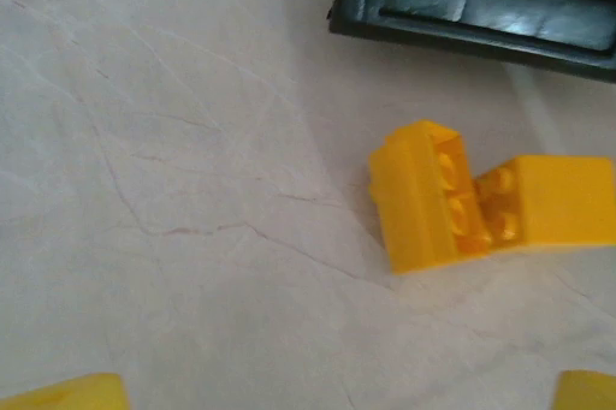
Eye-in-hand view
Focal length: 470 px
> Which way should the gripper drift, left or right, to steer clear of the yellow brick at pixel (543, 202)?
Left.
> After spinning the image half a turn, is the yellow brick at pixel (543, 202) on the left-hand side?
Yes.
